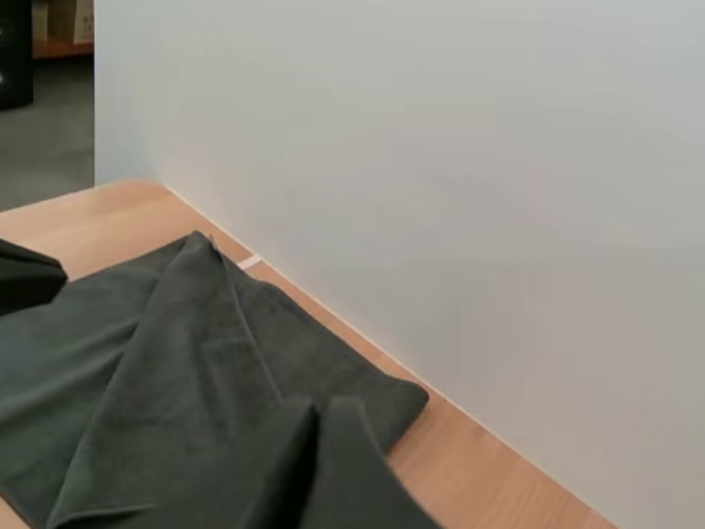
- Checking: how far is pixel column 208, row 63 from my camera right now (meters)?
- ~0.741 m
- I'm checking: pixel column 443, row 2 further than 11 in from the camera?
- Yes
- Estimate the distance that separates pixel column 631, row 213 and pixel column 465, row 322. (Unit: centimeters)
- ~20.6 cm
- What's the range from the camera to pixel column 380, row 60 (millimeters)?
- ~594 mm
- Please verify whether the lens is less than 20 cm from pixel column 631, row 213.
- No
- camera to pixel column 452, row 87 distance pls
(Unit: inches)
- ~21.9 in
